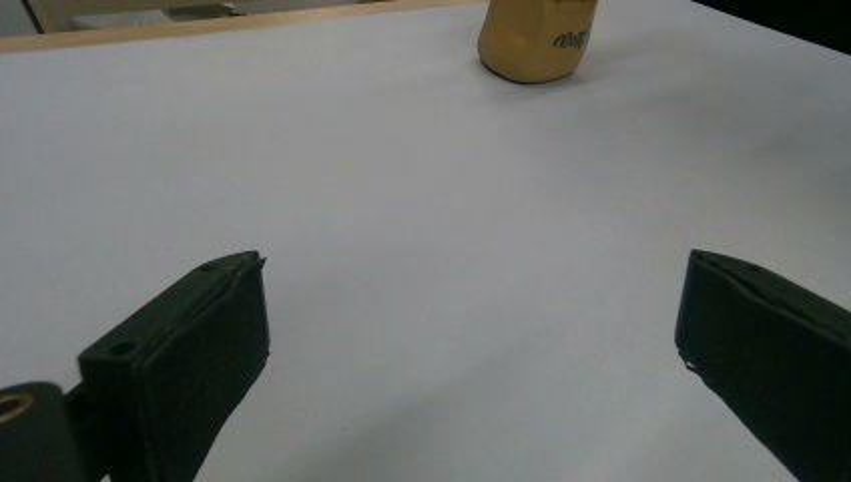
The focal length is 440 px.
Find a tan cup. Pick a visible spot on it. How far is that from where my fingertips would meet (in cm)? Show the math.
Where the fingertips would meet: at (463, 270), depth ≈ 11.4 cm
Tan cup: at (536, 31), depth ≈ 30.3 cm
Ahead = object depth - fingertip depth = 30.3 - 11.4 = 18.9 cm
Right of the fingertips ≈ 6.8 cm
Down from the fingertips ≈ -15.4 cm
Total distance = √(ahead² + right² + down²) = √(18.9² + 6.8² + (-15.4)²) = 25.3 cm
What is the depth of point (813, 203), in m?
0.252
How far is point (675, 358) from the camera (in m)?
0.166
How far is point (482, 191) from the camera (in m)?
0.230
